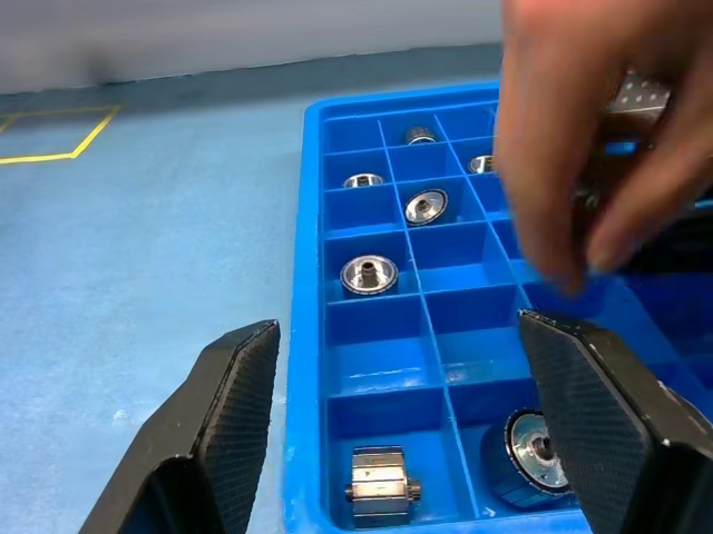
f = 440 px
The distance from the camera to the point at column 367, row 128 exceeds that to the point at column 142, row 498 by 34.3 cm.
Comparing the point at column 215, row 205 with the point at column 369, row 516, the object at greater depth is the point at column 215, row 205.
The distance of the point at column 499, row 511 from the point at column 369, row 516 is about 5.3 cm.
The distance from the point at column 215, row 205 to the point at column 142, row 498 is 36.3 cm.
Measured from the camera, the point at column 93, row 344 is 28.2 cm away.
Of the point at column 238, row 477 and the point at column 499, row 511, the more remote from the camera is the point at column 499, row 511.
